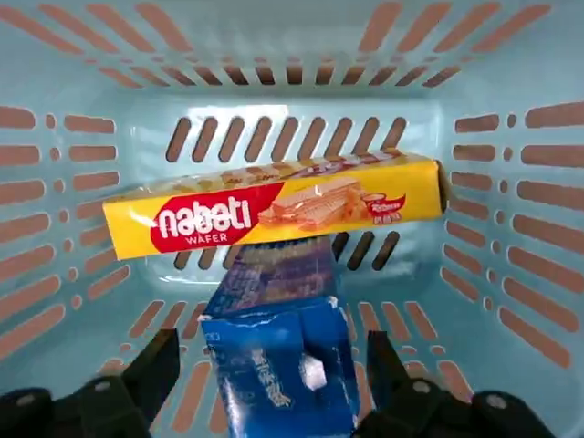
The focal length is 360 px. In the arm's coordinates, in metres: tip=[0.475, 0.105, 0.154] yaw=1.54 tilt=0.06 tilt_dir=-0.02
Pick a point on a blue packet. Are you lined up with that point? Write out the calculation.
Blue packet: pixel (283, 374)
Going straight down, the gripper lands at: (274, 338)
Error right in the picture ≈ 0.005 m
Error up in the picture ≈ -0.004 m
Picture right, in the arm's axes = (cos(yaw), sin(yaw)) = (cos(1.54), sin(1.54)) = (0.031, 1.000)
Picture up, in the arm's axes = (-sin(yaw), cos(yaw)) = (-1.000, 0.031)
Move = error right × picture right + error up × picture up = 0.005 × (0.031, 1.000) + (-0.004) × (-1.000, 0.031) = (0.004, 0.005) m
Target = tip + move = (0.475, 0.105) + (0.004, 0.005) = (0.479, 0.110) m
Distance to move = √(0.004² + 0.005²) = 0.006 m
Lined up (within 0.02 m)? 0.006 < 0.02, so yes
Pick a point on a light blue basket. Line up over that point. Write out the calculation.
Light blue basket: pixel (511, 137)
Going straight down, the gripper lands at: (274, 338)
Error right in the picture ≈ 0.134 m
Error up in the picture ≈ 0.089 m
Picture right, in the arm's axes = (cos(yaw), sin(yaw)) = (cos(1.54), sin(1.54)) = (0.031, 1.000)
Picture up, in the arm's axes = (-sin(yaw), cos(yaw)) = (-1.000, 0.031)
Move = error right × picture right + error up × picture up = 0.134 × (0.031, 1.000) + 0.089 × (-1.000, 0.031) = (-0.085, 0.137) m
Target = tip + move = (0.475, 0.105) + (-0.085, 0.137) = (0.390, 0.242) m
Distance to move = √((-0.085)² + 0.137²) = 0.161 m
Lined up already (within 0.02 m)? 0.161 ≥ 0.02, so no
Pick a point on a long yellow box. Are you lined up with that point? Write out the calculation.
Long yellow box: pixel (274, 209)
Going straight down, the gripper lands at: (274, 338)
Error right in the picture ≈ -0.004 m
Error up in the picture ≈ 0.049 m
Picture right, in the arm's axes = (cos(yaw), sin(yaw)) = (cos(1.54), sin(1.54)) = (0.031, 1.000)
Picture up, in the arm's axes = (-sin(yaw), cos(yaw)) = (-1.000, 0.031)
Move = error right × picture right + error up × picture up = -0.004 × (0.031, 1.000) + 0.049 × (-1.000, 0.031) = (-0.049, -0.002) m
Target = tip + move = (0.475, 0.105) + (-0.049, -0.002) = (0.426, 0.103) m
Distance to move = √((-0.049)² + (-0.002)²) = 0.049 m
Lined up (within 0.02 m)? 0.049 ≥ 0.02, so no
